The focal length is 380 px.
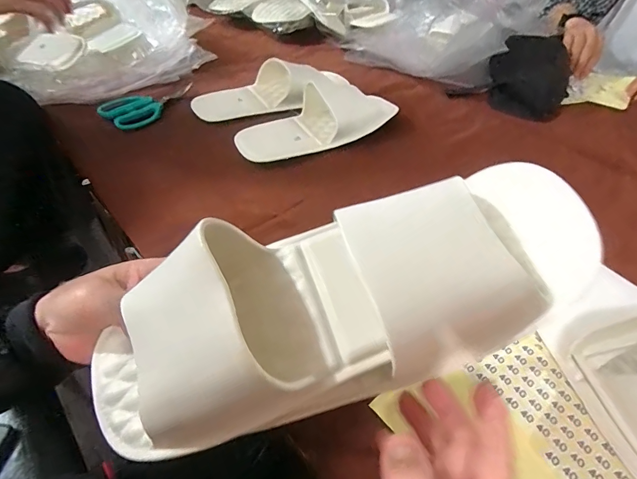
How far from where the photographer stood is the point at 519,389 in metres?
0.325

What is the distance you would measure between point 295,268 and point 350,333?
55 mm

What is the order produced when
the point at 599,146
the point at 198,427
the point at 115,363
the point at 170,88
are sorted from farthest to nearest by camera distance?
the point at 170,88
the point at 599,146
the point at 115,363
the point at 198,427

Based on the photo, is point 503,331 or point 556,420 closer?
point 503,331

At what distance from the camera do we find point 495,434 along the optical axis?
210mm

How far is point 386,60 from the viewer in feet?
2.439

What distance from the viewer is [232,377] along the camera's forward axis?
0.643 feet

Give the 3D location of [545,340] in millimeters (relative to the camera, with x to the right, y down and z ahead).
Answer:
(213, 95, 357)

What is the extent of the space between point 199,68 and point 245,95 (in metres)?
0.141

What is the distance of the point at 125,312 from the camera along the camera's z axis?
247 mm

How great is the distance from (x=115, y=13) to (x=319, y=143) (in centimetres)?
56.5

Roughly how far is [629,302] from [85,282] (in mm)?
433

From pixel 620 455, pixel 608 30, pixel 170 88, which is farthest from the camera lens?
pixel 608 30

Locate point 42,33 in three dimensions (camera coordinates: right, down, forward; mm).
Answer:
(-481, -360, 659)

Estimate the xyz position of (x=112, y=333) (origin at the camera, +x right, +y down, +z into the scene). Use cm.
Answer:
(-14.8, 6.8, 27.2)

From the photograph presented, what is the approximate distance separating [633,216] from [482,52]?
383 millimetres

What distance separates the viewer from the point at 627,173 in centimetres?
54.0

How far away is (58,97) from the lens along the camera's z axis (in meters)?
0.614

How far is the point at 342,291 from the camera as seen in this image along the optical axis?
22.9 centimetres

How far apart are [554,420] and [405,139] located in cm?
40.9

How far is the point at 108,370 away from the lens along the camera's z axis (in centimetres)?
26.4

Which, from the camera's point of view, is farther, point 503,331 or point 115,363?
point 115,363

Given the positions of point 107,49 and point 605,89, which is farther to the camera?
point 605,89
